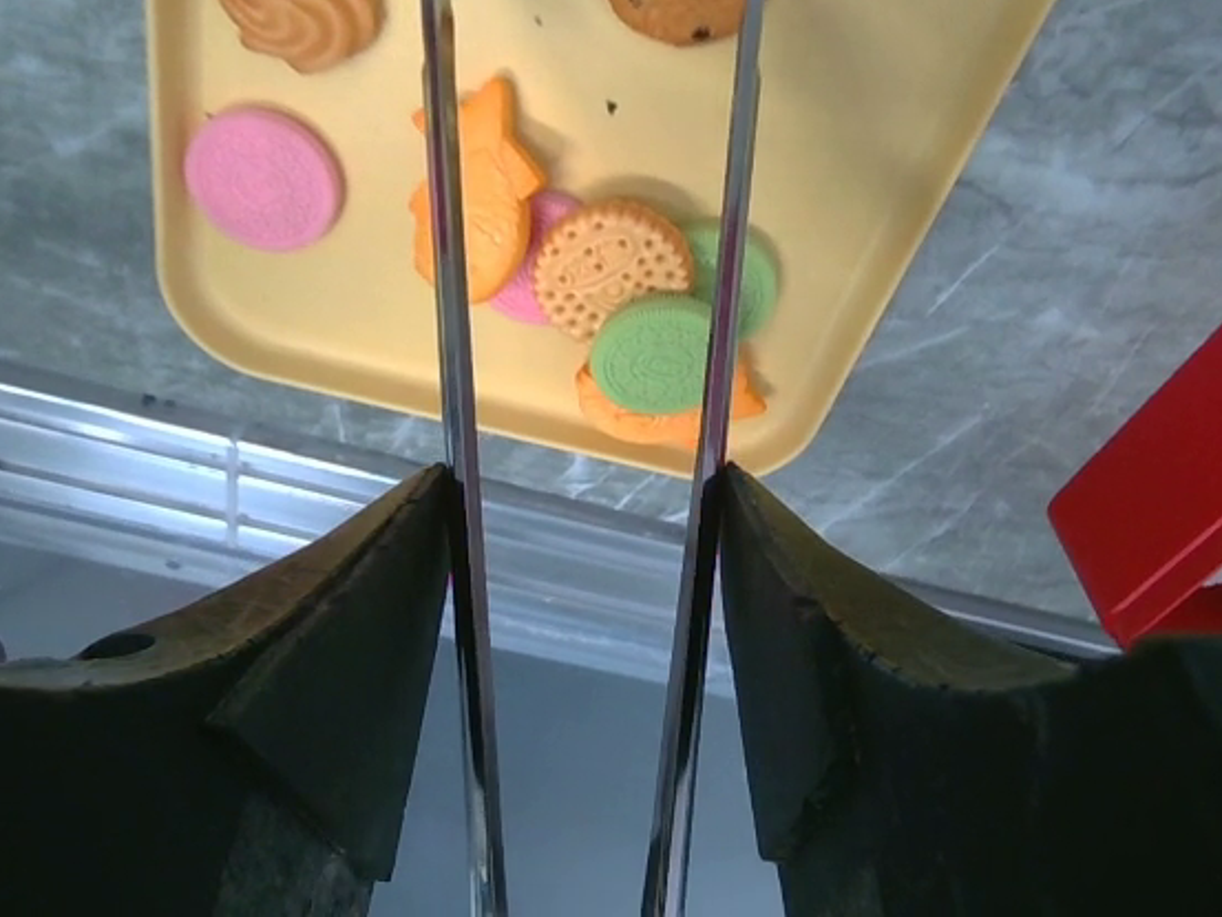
> Consider the orange cookie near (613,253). Is the red box near (1198,476) to its right or its left in the image?
Right
> Quick one: the orange cookie wider than 6cm?
No
> With respect to the image's vertical axis, is the red box near (1198,476) displaced down or up from the orange cookie?
Down
